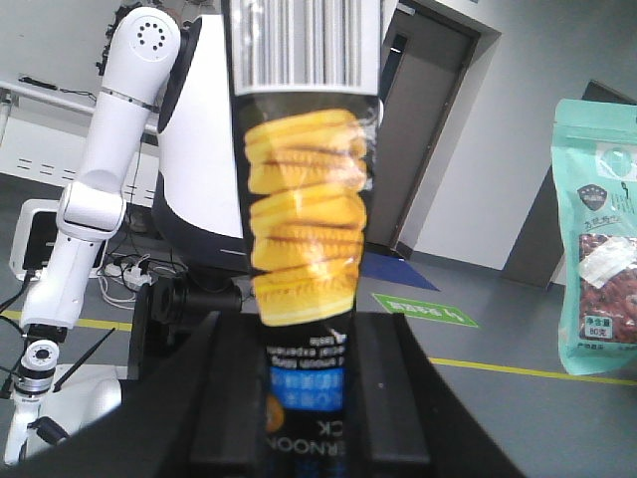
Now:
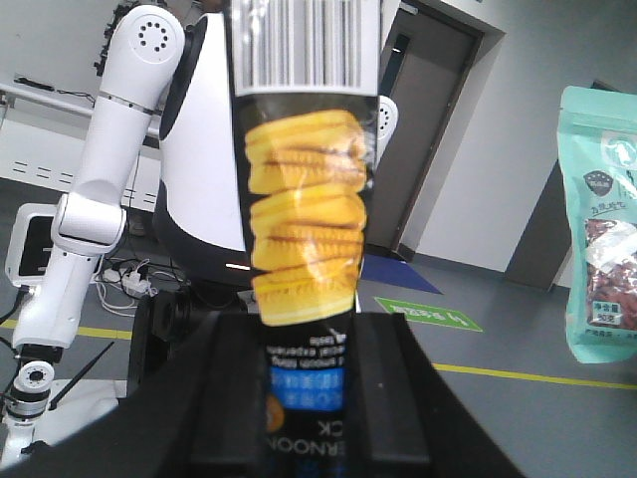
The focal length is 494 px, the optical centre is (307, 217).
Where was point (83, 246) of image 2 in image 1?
[86, 232]
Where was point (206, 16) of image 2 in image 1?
[201, 17]
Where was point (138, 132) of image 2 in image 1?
[137, 126]
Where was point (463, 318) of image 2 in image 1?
[459, 314]
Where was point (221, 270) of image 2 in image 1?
[216, 255]
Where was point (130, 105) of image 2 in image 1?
[130, 100]
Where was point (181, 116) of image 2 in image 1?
[178, 111]
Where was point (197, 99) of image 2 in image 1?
[193, 94]
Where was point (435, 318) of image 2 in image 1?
[431, 314]
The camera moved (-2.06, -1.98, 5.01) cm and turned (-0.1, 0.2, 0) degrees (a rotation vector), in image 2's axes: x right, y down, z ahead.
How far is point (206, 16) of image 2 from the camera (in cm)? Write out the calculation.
In image 1: (201, 17)
Lens distortion: small
Without the rotation = (201, 17) rotated by (0.1, -0.2, 0) degrees = (199, 16)
Shift in x = 199 - 206 = -7 px, too small to triangulate
Depth by eye ~ 76.4 cm
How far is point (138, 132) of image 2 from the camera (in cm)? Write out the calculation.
In image 1: (137, 126)
Lens distortion: small
Without the rotation = (137, 126) rotated by (0.1, -0.2, 0) degrees = (135, 125)
Shift in y = 125 - 132 = -7 px, too small to triangulate
Depth by eye ~ 75.4 cm
